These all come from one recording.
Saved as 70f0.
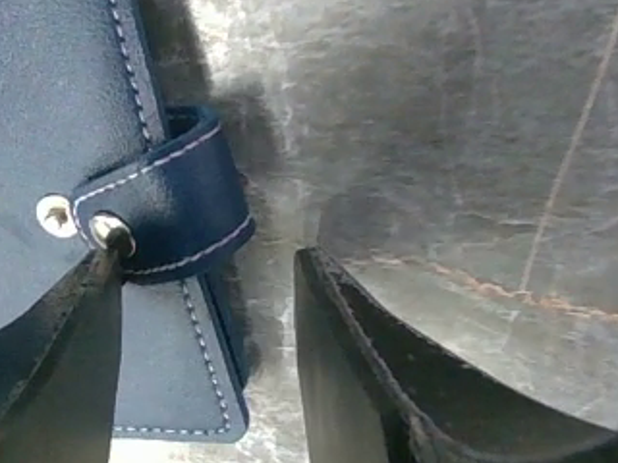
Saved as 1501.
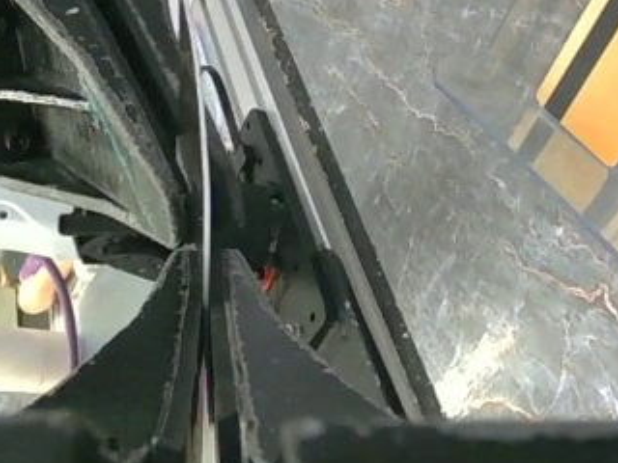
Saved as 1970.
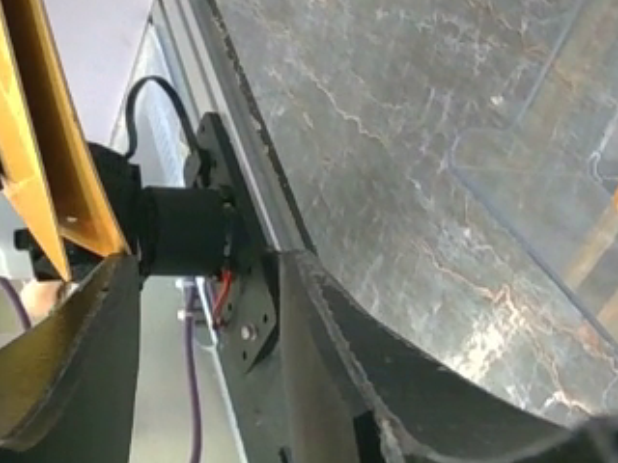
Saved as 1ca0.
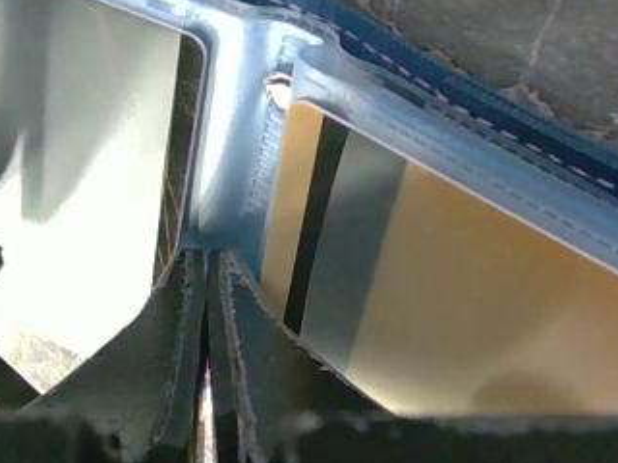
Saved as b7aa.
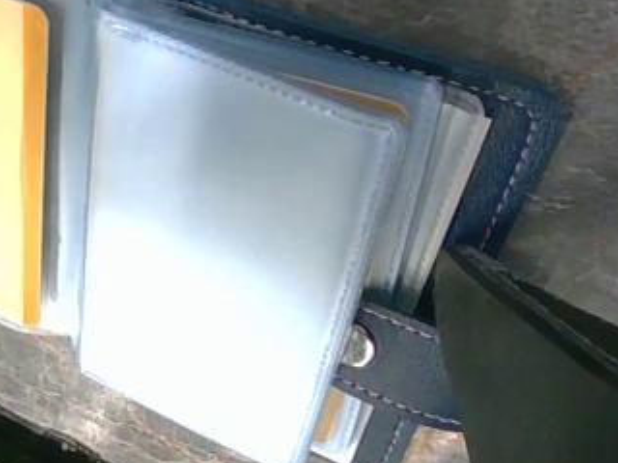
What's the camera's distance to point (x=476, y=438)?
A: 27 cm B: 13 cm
B

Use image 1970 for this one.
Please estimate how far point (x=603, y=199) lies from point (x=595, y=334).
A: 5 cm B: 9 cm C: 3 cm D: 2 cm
A

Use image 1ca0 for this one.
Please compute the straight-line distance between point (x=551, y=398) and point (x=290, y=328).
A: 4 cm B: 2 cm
A

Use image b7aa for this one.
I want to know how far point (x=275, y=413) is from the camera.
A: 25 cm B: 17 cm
B

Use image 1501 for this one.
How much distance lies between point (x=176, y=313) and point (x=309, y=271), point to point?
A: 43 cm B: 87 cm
A

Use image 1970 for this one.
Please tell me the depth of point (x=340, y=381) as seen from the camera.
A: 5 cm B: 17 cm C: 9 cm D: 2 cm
C

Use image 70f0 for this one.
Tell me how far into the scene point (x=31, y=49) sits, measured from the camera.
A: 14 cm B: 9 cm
A

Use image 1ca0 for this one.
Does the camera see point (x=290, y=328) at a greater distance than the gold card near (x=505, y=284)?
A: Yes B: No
A

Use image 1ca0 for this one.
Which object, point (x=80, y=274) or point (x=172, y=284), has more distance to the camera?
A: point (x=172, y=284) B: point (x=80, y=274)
B

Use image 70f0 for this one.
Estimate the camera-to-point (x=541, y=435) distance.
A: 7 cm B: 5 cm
A

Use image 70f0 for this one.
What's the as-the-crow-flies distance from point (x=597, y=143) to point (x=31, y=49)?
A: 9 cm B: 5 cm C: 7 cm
A

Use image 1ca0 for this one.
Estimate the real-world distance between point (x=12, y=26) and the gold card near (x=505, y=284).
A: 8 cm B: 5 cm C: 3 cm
A

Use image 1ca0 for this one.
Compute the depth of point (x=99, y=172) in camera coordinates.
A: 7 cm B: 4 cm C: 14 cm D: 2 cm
C

